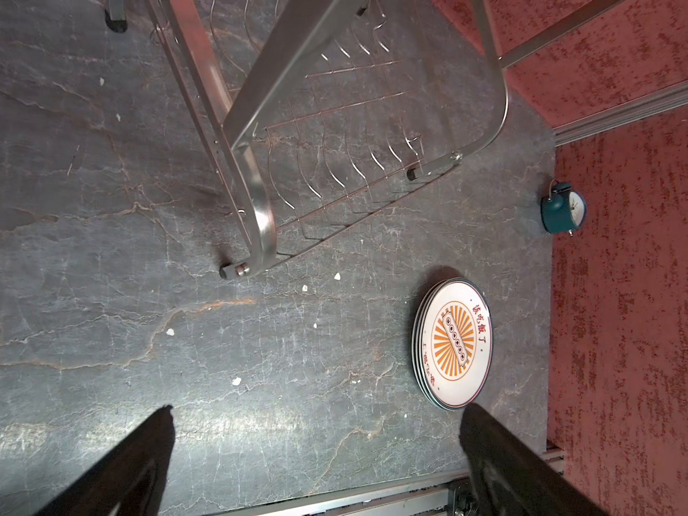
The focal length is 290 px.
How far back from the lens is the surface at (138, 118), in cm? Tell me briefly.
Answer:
24.4 cm or so.
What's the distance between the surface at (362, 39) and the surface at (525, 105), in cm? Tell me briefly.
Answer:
Estimated: 48.0 cm.
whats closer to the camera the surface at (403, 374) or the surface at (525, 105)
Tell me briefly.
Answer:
Looks like the surface at (403, 374).
